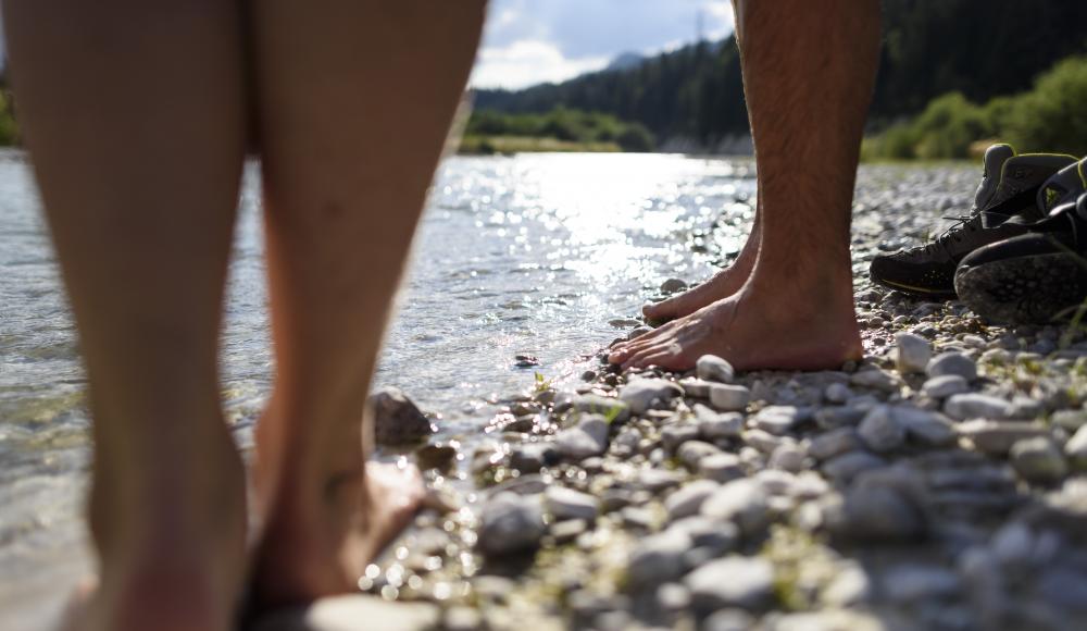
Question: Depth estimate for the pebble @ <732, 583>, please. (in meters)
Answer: 0.637 m

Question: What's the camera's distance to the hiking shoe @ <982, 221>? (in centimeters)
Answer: 116.4 cm

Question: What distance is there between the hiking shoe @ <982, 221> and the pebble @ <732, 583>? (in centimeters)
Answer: 66.8 cm

